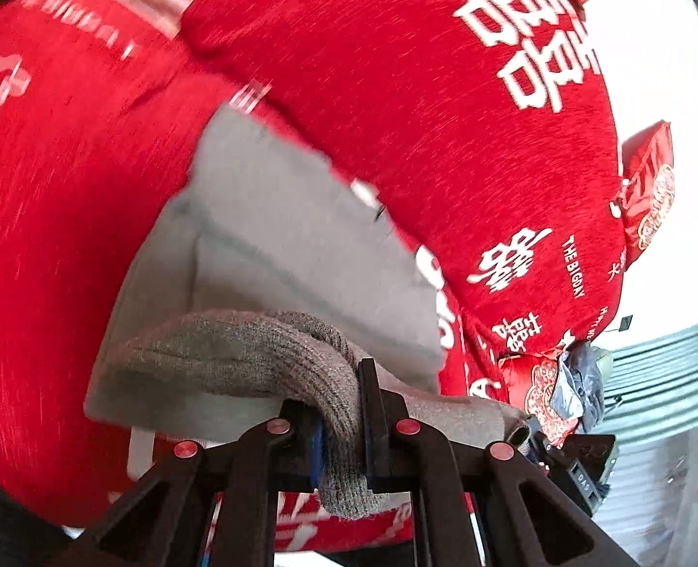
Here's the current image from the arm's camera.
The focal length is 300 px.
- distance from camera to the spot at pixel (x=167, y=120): 24 cm
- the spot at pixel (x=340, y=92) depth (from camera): 34 cm
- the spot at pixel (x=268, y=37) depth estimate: 28 cm
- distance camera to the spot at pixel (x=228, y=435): 13 cm
